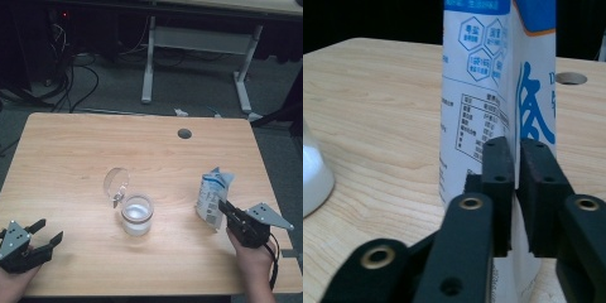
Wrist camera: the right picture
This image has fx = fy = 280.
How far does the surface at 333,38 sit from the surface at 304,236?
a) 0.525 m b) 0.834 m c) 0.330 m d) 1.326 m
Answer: d
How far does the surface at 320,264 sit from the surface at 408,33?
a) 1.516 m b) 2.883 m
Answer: a
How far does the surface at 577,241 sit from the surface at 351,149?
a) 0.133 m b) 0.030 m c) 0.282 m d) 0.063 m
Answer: c
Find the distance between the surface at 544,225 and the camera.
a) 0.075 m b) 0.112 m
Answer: a
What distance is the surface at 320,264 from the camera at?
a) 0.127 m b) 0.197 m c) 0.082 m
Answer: b
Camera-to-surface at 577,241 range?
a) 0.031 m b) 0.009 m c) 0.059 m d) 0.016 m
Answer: c
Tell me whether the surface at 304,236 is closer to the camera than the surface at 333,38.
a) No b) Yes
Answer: b
